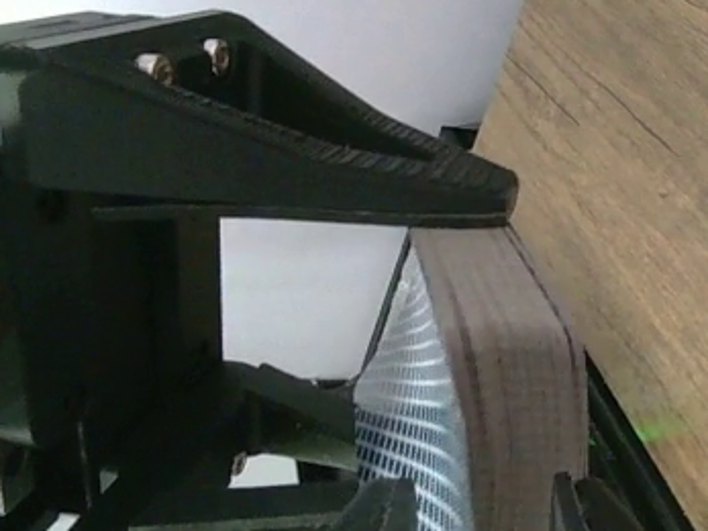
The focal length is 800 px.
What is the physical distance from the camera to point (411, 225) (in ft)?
0.427

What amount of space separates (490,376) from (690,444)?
11.16 inches

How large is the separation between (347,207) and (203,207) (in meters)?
0.023

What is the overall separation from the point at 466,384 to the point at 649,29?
1.106 ft

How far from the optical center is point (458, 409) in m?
0.097

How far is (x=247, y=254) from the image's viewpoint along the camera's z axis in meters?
0.678

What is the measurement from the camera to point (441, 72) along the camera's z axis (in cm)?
59.7

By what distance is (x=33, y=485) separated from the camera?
0.173 metres

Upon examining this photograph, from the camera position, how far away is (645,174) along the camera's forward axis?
0.376m

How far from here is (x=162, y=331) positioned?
0.618ft

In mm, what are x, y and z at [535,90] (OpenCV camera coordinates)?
(114, -110, 487)

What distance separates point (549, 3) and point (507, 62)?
0.200ft

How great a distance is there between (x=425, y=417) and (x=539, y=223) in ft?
1.233

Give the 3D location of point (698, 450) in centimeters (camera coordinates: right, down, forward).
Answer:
(15.0, 8.1, 33.2)

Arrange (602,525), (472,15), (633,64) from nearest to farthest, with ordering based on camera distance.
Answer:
(602,525) < (633,64) < (472,15)

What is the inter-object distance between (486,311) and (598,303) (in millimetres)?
330

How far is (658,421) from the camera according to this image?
0.361m

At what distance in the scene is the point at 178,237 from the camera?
179 mm

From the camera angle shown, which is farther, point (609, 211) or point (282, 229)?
point (282, 229)

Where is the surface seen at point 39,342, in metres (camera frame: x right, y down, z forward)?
(-0.053, 0.013, 0.145)

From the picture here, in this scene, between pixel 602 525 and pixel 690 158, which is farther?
pixel 690 158

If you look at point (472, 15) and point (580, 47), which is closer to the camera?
point (580, 47)

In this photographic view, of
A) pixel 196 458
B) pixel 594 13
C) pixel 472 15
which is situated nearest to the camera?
pixel 196 458
